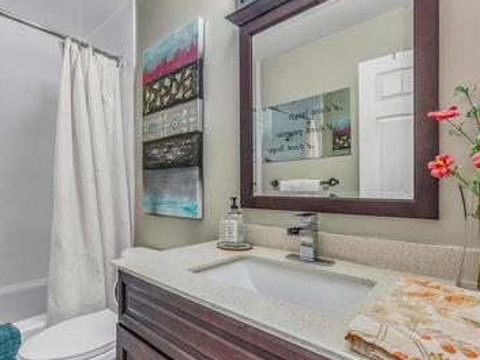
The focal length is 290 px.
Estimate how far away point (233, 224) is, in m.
1.24
